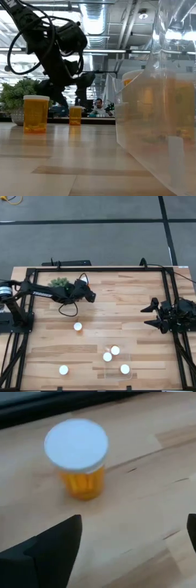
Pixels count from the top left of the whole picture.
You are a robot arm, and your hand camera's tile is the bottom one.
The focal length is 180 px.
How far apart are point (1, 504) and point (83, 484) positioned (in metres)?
0.089

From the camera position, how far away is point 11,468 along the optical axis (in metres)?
0.198

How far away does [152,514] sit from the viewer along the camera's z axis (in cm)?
17.2

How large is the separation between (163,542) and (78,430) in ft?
0.406

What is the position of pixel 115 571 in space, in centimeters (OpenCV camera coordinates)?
(1.6, 7.1, 15.2)

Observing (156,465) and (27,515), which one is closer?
(27,515)

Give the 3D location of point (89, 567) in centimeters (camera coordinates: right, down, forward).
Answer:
(-0.7, 6.7, 15.4)

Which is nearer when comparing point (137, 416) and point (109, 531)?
point (109, 531)

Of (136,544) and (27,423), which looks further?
(27,423)

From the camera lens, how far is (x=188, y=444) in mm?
208

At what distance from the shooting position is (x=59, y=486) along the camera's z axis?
0.618 ft

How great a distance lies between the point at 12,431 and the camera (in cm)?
22.0

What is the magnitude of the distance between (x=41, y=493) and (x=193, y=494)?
160 mm

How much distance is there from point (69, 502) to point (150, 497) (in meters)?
0.082

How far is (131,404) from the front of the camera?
0.783 ft

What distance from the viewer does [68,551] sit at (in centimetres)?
8.8

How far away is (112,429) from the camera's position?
8.64 inches
